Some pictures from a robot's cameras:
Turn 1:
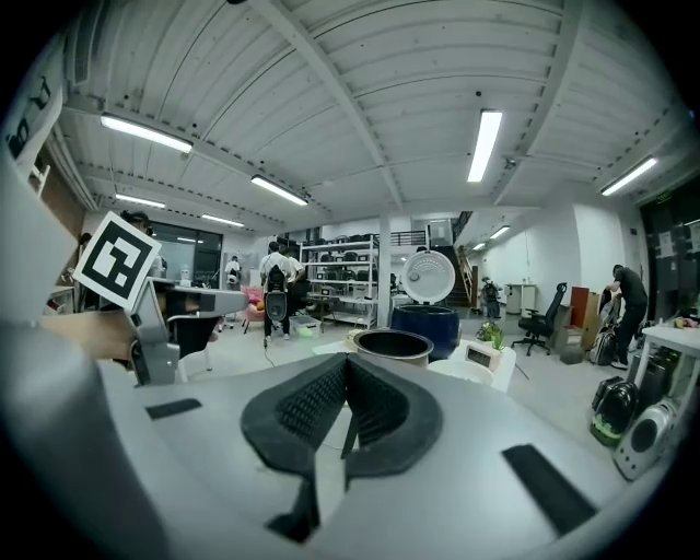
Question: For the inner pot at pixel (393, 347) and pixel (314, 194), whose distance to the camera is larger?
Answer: pixel (314, 194)

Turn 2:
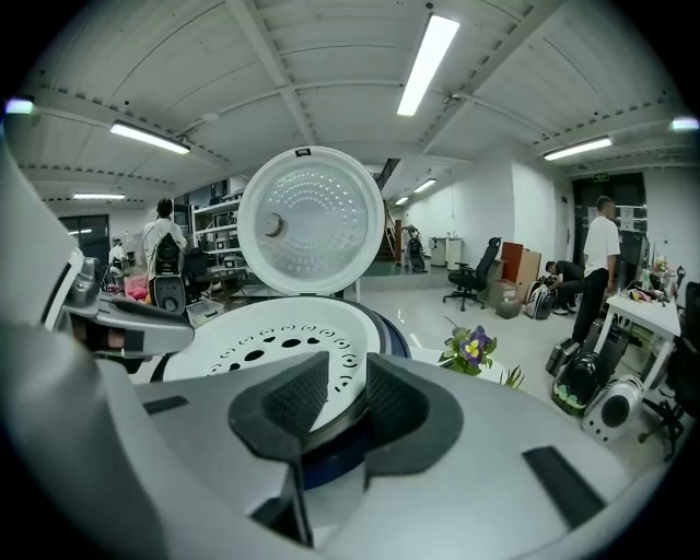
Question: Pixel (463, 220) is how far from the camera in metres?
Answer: roughly 3.16 m

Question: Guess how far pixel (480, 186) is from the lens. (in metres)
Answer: roughly 2.49 m

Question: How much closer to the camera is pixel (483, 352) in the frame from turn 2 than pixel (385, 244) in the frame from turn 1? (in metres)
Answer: 3.39 m

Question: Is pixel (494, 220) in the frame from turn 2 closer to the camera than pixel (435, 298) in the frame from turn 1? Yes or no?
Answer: no

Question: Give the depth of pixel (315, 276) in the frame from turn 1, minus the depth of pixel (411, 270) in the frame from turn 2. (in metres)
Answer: 0.63 m

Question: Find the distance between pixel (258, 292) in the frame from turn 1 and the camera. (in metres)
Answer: roughly 3.09 m

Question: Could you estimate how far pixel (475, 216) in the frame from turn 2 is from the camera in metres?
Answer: roughly 2.79 m

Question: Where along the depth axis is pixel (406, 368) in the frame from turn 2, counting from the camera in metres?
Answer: roughly 0.08 m

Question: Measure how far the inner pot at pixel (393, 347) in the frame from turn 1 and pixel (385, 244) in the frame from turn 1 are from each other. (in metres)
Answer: roughly 3.32 m

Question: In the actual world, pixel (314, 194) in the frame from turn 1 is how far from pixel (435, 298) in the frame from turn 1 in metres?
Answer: roughly 3.37 m

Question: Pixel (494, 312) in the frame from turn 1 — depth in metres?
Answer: roughly 3.00 m

